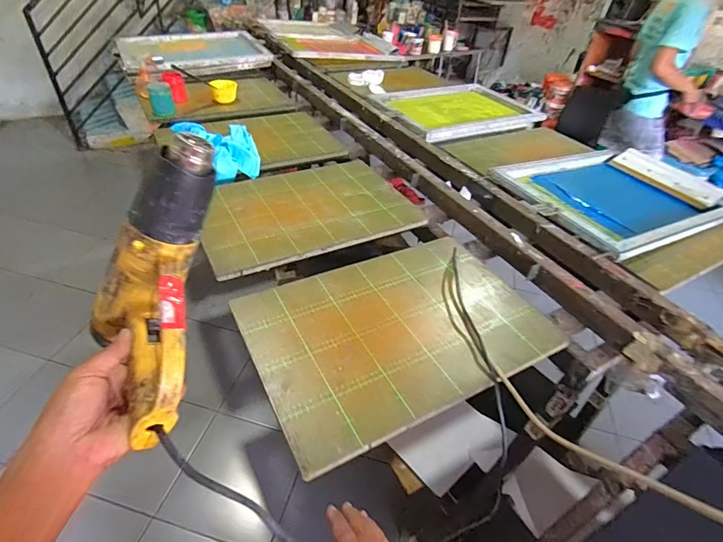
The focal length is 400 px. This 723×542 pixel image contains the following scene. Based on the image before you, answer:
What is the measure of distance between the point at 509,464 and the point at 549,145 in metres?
1.156

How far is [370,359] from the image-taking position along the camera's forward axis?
2.449 feet

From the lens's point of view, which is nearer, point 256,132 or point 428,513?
point 428,513

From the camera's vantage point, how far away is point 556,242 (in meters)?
1.029

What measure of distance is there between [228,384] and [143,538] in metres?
0.551

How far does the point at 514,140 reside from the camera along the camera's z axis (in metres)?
1.551

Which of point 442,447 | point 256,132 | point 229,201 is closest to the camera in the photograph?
point 229,201

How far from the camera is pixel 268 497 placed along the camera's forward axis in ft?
4.590

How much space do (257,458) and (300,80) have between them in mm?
1566

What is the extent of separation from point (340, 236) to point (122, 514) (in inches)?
45.29

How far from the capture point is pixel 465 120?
5.556ft

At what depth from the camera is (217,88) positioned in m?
1.656

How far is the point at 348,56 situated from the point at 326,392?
6.830 feet

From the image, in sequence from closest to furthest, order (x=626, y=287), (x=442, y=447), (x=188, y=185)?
(x=188, y=185) → (x=626, y=287) → (x=442, y=447)

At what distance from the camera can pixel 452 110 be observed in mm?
1744

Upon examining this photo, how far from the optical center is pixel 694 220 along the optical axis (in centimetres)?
111.7

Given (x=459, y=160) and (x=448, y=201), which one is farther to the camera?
(x=459, y=160)

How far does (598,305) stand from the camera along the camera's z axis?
32.94 inches

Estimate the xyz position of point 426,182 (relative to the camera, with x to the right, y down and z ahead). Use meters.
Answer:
(0.197, -0.267, 1.214)

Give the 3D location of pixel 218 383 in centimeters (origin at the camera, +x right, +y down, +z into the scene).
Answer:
(-58.1, 45.7, 164.0)

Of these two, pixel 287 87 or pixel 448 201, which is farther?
pixel 287 87

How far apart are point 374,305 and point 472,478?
691mm

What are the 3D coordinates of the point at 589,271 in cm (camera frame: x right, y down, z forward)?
(54.4, 0.2, 96.1)
